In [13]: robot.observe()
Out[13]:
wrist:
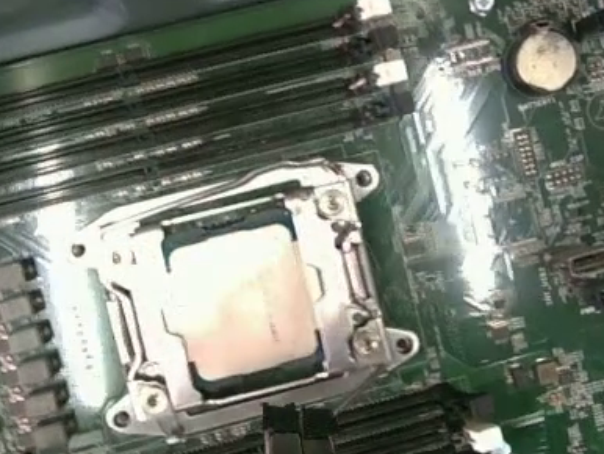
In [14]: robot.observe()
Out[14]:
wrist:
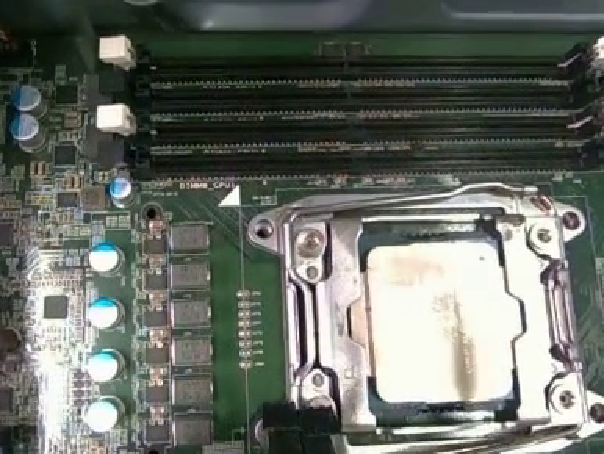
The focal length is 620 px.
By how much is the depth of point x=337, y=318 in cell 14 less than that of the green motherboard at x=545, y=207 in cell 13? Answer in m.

0.037 m

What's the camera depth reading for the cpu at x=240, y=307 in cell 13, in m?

0.196 m

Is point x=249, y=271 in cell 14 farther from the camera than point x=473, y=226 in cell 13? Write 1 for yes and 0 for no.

0

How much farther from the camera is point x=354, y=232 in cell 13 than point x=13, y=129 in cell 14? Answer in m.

0.030 m

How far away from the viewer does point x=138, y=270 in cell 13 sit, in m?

0.194 m

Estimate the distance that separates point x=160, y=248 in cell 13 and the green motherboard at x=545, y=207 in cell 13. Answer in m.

0.129 m

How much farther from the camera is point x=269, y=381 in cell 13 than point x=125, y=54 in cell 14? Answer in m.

0.033 m

